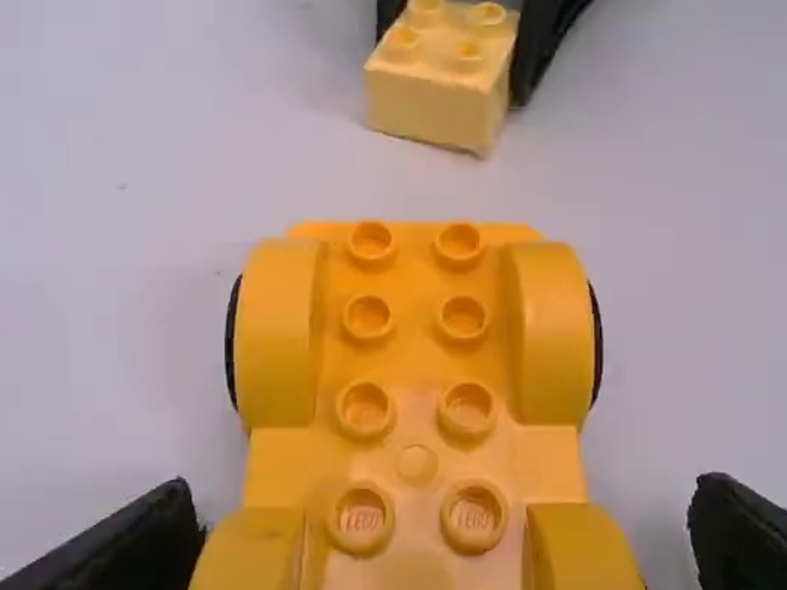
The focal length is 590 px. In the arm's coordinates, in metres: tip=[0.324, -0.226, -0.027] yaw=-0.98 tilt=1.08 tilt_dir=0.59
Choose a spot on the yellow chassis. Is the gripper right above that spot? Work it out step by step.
Yellow chassis: at (418, 411)
Where the gripper would land: (447, 509)
Gap right in the picture ≈ -0.004 m
Gap up in the picture ≈ 0.011 m
Picture right, in the arm's axes = (cos(yaw), sin(yaw)) = (cos(-0.98), sin(-0.98)) = (0.557, -0.830)
Picture up, in the arm's axes = (-sin(yaw), cos(yaw)) = (0.830, 0.557)
Move = gap right * picture right + gap up * picture up = -0.004 * (0.557, -0.830) + 0.011 * (0.830, 0.557) = (0.007, 0.009) m
New position = tip + move = (0.324, -0.226) + (0.007, 0.009) = (0.331, -0.217) m
Distance to move = sqrt(0.007^2 + 0.009^2) = 0.011 m
Lined up (within 0.02 m)? 0.011 < 0.02, so yes
